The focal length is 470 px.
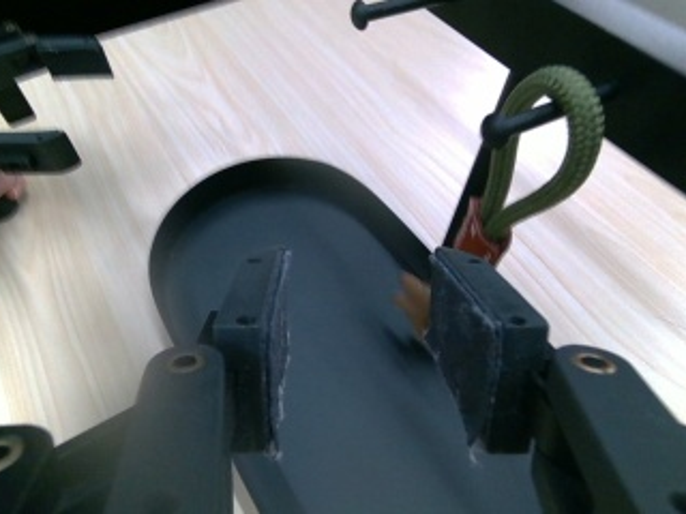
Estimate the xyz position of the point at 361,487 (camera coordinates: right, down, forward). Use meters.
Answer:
(0.009, 0.117, 0.235)

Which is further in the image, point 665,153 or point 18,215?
point 18,215

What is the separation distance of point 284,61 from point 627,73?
0.358 metres

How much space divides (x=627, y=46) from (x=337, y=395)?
0.205 meters

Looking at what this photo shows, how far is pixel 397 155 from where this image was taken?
0.372 metres

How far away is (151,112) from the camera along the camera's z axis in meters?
0.379

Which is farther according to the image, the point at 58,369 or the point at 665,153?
the point at 58,369

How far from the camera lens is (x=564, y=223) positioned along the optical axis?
34.4cm

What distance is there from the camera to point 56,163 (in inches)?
8.88

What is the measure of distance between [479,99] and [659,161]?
317mm

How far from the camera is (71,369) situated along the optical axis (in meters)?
0.258

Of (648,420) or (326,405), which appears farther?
(326,405)

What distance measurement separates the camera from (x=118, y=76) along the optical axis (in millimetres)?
403

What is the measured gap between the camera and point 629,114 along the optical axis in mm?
126

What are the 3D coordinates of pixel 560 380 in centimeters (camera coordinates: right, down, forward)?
(3.1, 1.8, 6.8)

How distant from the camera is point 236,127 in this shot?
1.236 feet

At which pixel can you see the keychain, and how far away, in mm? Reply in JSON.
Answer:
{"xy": [541, 161], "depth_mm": 379}

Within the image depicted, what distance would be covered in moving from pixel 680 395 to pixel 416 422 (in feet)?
0.515
